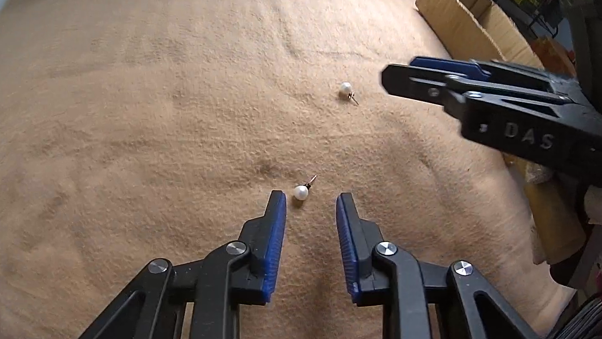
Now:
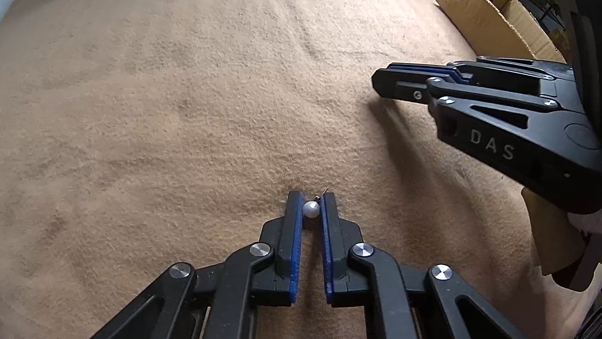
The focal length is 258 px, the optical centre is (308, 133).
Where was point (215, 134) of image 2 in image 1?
[204, 120]
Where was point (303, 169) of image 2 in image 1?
[280, 152]
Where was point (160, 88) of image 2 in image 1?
[157, 79]
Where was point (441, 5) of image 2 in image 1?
[421, 10]
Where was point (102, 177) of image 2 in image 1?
[103, 156]
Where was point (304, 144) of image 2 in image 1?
[281, 130]
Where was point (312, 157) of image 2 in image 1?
[288, 142]
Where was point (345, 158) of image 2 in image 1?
[316, 144]
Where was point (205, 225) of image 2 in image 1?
[193, 197]
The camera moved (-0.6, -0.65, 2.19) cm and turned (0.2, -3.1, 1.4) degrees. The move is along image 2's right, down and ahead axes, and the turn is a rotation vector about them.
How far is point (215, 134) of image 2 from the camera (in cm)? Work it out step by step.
In image 1: (204, 120)
Lens distortion: small
Corrected for the turn = (204, 120) rotated by (-0.2, 3.1, -1.4) degrees = (220, 123)
Disparity in y = 123 - 134 = -11 px
Pixels from centre = 123 - 133 = -10 px
Depth = (focal length × move down - pixels from centre × move ahead) / disparity = (258 × (-0.65) - (-10) × 2.19) / (-11) = (-167.7 - (-21.9)) / (-11) = -145.8 / (-11) = 13.3 cm
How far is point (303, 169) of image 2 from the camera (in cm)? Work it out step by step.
In image 1: (280, 152)
Lens distortion: small
Corrected for the turn = (280, 152) rotated by (-0.2, 3.1, -1.4) degrees = (295, 153)
Disparity in y = 153 - 169 = -16 px
Pixels from centre = 153 - 133 = 20 px
Depth = (focal length × move down - pixels from centre × move ahead) / disparity = (258 × (-0.65) - 20 × 2.19) / (-16) = (-167.7 - 43.8) / (-16) = -211.5 / (-16) = 13.2 cm
